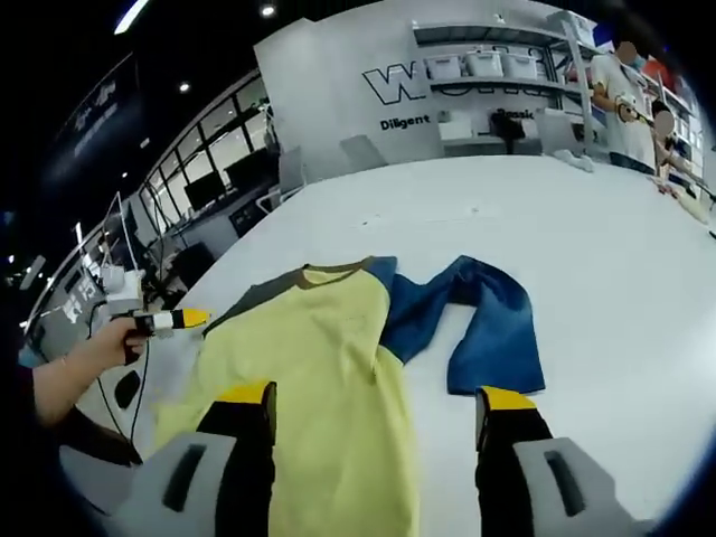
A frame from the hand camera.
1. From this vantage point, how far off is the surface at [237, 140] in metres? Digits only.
2.83
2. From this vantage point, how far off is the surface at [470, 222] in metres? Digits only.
0.39
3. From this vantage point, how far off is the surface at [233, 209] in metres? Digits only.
1.84
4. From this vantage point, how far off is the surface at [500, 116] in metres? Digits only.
1.49
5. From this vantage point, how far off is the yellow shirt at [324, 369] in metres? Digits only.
0.23
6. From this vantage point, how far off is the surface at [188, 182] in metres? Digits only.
3.41
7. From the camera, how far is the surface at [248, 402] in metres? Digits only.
0.08
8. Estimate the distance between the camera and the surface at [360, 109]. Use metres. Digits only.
2.05
